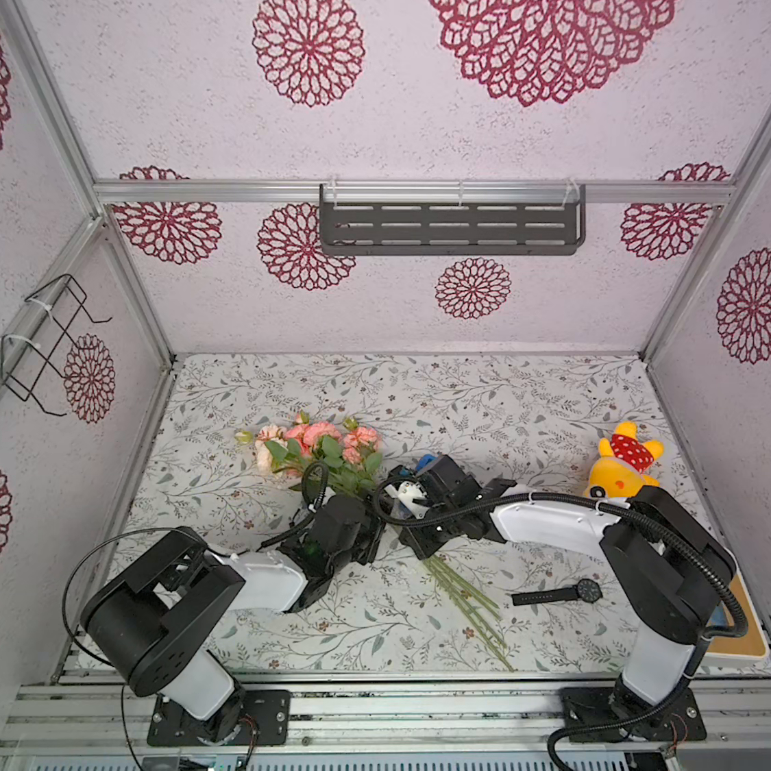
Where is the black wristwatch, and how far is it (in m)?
(587, 590), 0.872 m
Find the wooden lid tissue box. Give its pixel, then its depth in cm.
(749, 649), 76.2 cm
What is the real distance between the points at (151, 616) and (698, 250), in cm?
115.8
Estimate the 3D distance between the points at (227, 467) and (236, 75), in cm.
69.5
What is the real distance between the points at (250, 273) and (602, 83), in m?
0.738
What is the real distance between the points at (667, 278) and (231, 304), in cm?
97.3
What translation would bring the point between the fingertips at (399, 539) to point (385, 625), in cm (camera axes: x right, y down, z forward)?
-2.6, 12.4, -6.6
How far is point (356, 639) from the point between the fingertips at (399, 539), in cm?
17.7
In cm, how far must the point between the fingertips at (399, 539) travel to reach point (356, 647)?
18.9
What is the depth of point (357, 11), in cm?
75.3
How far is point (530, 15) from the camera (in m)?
0.754
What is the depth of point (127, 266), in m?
1.053
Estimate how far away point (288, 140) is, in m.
0.893
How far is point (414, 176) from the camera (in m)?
0.944
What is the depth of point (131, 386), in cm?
114.8
